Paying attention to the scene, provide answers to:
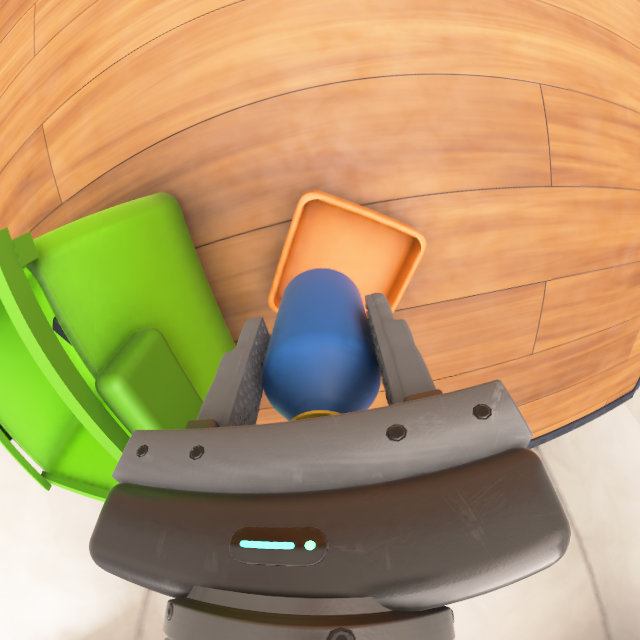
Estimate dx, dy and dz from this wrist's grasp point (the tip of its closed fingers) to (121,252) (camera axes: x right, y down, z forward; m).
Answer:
(-0.134, -0.047, 0.006)

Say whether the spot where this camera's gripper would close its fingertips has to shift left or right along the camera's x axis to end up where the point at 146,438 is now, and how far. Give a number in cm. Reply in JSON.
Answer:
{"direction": "left", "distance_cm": 5.1}

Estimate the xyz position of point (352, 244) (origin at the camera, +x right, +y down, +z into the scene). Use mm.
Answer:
(31, -72, 266)

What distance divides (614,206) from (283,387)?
1.529 feet

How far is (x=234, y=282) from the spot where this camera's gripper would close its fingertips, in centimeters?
17.0

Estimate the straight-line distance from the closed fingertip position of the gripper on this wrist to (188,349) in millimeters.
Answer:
136

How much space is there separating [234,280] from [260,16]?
275 millimetres

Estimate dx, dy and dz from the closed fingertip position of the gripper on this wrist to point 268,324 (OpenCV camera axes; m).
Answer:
(-0.056, 0.004, 0.165)

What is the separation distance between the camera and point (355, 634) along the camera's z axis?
2.2cm

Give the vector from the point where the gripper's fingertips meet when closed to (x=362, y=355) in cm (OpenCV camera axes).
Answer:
(1.9, 1.4, -3.8)

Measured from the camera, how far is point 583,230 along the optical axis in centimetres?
24.5

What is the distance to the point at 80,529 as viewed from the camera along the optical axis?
1.125 metres

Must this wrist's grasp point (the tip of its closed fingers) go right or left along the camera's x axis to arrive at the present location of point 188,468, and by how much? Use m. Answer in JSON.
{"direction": "left", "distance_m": 0.031}

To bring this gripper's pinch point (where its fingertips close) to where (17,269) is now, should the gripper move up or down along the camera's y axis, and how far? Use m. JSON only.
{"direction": "up", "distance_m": 0.023}

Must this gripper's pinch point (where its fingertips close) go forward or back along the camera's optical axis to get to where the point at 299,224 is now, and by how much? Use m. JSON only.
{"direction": "forward", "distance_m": 0.098}

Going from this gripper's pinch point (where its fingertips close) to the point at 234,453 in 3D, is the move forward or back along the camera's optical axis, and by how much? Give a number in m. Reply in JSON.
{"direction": "back", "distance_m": 0.091}

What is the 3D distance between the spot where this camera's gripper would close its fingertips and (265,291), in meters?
0.158

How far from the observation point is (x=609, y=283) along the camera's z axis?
0.914 ft

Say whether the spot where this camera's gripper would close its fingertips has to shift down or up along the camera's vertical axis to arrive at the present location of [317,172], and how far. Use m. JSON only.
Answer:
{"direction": "up", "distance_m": 0.134}

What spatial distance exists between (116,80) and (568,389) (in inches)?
31.99
